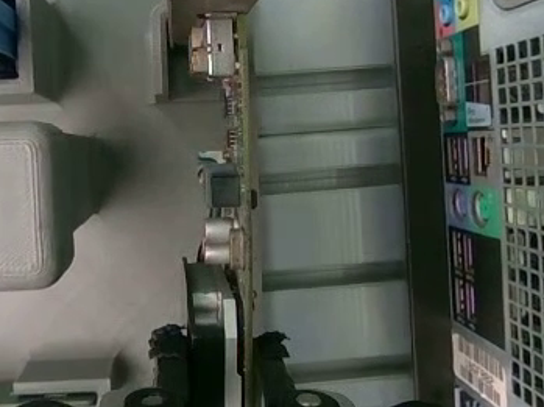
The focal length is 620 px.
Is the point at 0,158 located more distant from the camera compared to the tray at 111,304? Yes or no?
No

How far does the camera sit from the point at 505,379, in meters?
0.216 meters

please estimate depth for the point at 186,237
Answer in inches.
9.6 inches

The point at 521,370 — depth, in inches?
8.1 inches

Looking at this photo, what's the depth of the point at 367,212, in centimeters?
25.9 centimeters

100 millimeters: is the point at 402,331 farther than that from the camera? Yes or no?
Yes

